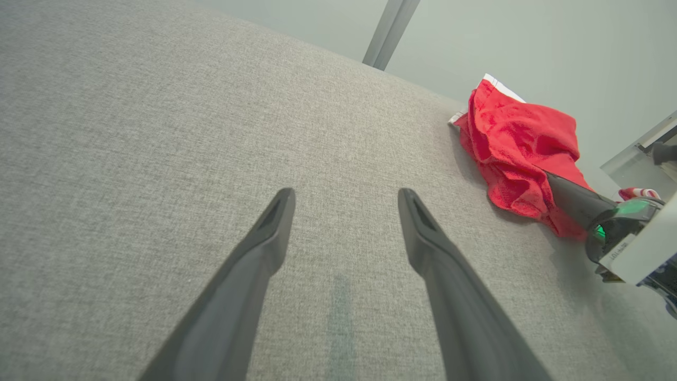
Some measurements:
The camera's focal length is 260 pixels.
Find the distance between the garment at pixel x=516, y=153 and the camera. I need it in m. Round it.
0.24

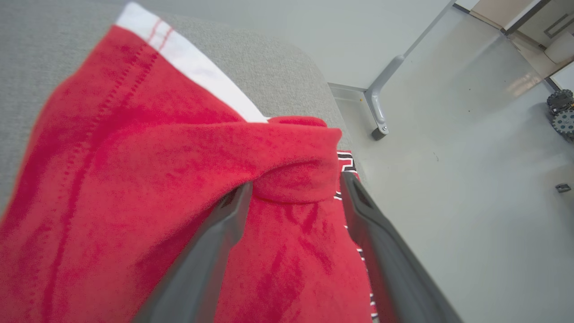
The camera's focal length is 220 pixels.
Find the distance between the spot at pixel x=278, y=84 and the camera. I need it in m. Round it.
0.29

